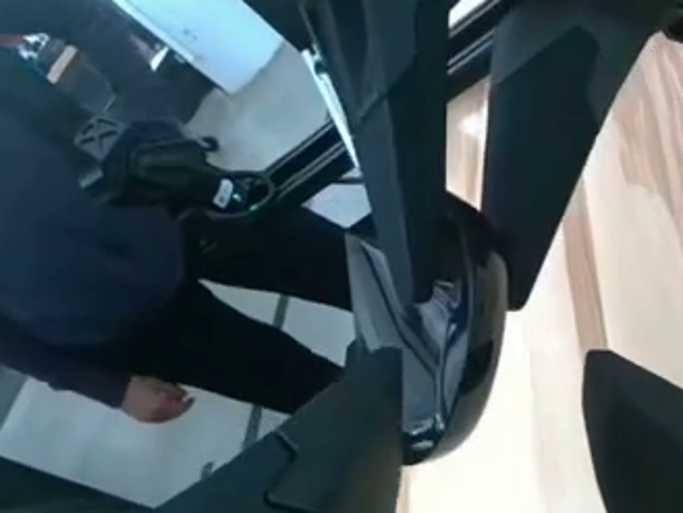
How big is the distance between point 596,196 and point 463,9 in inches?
9.69

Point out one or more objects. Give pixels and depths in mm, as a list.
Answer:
- glossy black plate [451,352]: 119 mm

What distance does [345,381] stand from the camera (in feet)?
0.299

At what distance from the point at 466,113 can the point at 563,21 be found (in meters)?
0.415

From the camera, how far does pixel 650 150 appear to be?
347 millimetres

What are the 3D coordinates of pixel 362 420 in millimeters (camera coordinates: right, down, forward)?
(3, 19, 78)

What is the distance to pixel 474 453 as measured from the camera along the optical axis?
13.20 inches

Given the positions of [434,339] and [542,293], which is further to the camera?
[542,293]

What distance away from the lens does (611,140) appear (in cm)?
37.7

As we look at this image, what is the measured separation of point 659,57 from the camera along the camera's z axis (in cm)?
38.1

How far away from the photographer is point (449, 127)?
0.538 meters

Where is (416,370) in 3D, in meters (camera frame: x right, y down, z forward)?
(0.015, 0.022, 0.128)

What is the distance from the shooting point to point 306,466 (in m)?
0.068

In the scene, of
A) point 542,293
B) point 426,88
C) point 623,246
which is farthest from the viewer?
point 542,293

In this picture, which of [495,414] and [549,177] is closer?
[549,177]

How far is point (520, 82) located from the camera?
0.133 meters

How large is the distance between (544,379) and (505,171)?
0.218 metres

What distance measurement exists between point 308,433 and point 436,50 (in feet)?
0.239
